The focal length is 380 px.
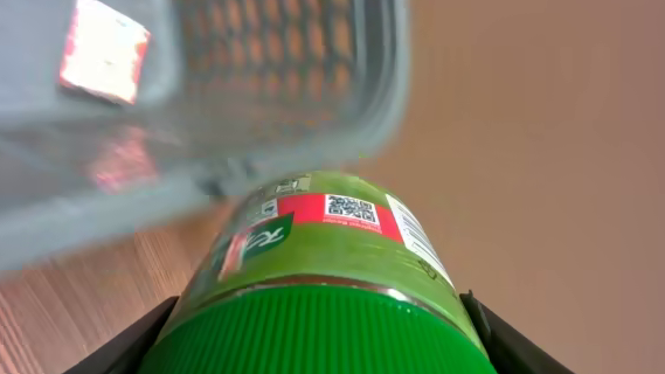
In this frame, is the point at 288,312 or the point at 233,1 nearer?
the point at 288,312

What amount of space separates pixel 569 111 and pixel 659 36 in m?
0.105

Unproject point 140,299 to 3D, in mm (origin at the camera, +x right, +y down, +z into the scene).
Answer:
(-217, 127, 421)

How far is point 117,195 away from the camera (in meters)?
0.140

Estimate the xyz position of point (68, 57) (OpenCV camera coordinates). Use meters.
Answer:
(-0.226, -0.110, 0.313)

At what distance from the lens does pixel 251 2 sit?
1.067 feet

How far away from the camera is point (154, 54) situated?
37.1 centimetres

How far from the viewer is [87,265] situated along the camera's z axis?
375mm

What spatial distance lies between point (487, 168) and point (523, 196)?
0.060 metres

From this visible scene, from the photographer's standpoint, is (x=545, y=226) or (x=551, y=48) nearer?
(x=551, y=48)

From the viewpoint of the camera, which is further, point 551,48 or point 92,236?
point 551,48

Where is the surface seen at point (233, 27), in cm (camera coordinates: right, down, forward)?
(-9.2, -14.7, 34.4)

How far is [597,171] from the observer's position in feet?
1.528

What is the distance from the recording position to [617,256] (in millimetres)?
490

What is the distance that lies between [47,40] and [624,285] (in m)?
0.692

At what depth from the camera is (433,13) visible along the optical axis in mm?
513

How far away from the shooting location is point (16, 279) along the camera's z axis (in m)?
0.330

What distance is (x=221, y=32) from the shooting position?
1.159 feet

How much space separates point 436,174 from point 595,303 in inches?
10.97

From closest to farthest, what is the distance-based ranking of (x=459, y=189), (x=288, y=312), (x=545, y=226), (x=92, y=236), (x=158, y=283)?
1. (x=288, y=312)
2. (x=92, y=236)
3. (x=158, y=283)
4. (x=545, y=226)
5. (x=459, y=189)

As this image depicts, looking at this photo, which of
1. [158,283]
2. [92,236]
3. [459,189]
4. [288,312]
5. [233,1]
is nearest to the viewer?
[288,312]

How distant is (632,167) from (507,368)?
0.494 meters

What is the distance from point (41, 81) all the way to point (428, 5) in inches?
17.90
